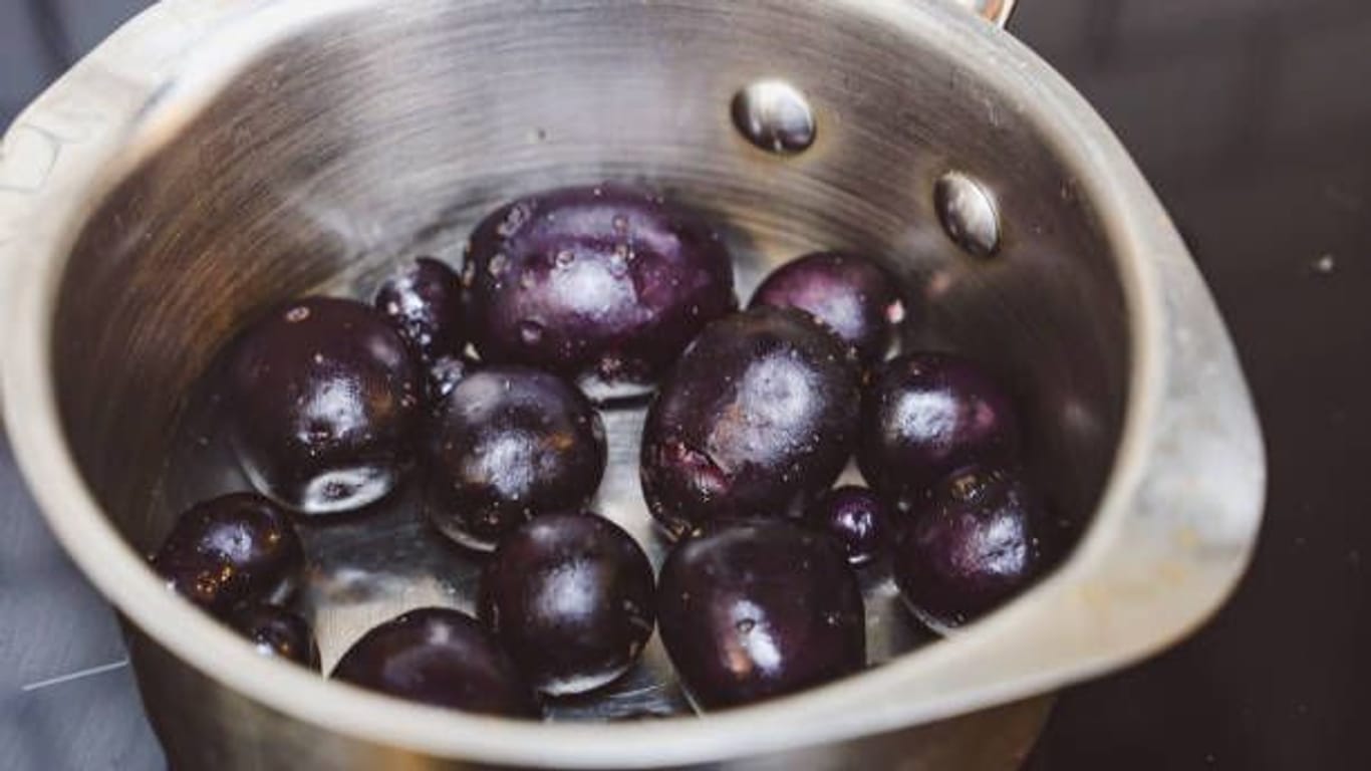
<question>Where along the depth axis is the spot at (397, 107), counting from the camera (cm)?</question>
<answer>The depth is 44.7 centimetres.</answer>
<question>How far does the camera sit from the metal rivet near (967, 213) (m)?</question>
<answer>About 0.436 metres from the camera.</answer>
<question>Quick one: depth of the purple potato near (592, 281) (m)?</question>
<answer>Its depth is about 0.425 metres.</answer>
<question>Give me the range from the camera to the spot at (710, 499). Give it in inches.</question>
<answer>15.9 inches from the camera.</answer>
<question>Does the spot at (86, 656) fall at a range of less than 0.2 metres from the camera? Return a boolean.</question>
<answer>false</answer>
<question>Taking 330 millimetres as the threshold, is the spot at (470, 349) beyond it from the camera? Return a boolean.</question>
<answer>true</answer>
